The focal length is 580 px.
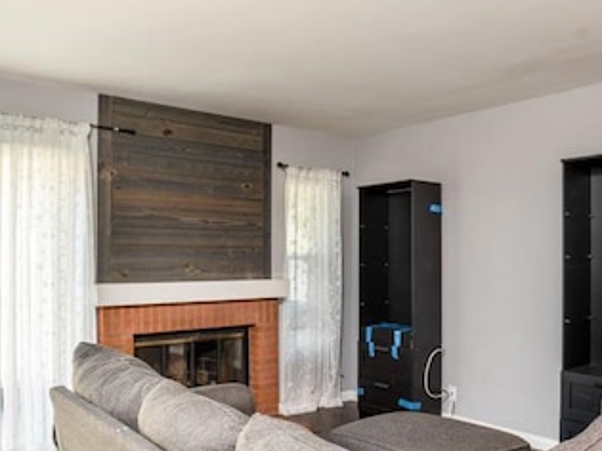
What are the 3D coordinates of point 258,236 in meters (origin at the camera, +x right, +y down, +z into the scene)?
(-0.33, 0.09, 4.80)

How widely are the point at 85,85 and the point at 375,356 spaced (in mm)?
2831

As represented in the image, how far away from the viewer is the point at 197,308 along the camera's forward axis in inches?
172

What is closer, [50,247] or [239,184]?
[50,247]

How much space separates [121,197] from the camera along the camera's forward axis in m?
4.17

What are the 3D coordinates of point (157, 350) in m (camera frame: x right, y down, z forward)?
(-1.05, 0.93, 4.34)

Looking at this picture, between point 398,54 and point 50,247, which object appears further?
point 50,247

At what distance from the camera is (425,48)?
9.99ft

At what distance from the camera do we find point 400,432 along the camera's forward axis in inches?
105

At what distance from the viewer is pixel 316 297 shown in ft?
16.5

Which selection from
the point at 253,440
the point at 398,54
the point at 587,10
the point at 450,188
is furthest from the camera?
the point at 450,188

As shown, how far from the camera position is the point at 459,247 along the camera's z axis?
14.4ft

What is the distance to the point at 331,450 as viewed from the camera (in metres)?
1.33

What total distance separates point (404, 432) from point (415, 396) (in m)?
1.62

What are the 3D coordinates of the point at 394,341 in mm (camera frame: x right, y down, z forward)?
(730, 894, 4382)

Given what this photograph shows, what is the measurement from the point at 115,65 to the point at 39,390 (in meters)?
2.05

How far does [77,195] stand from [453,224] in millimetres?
2689

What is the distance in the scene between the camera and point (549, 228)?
3.79 metres

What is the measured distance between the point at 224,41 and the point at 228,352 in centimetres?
254

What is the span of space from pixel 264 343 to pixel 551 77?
2873 mm

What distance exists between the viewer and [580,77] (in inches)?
136

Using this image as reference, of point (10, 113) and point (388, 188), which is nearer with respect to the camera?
point (10, 113)

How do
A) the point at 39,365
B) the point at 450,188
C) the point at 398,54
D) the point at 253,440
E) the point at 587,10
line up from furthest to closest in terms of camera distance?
1. the point at 450,188
2. the point at 39,365
3. the point at 398,54
4. the point at 587,10
5. the point at 253,440
